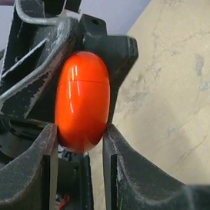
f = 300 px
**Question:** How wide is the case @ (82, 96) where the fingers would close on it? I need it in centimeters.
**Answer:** 2.5 cm.

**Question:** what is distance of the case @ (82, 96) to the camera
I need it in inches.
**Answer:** 5.0 in.

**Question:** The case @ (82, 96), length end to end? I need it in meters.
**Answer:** 0.046 m.

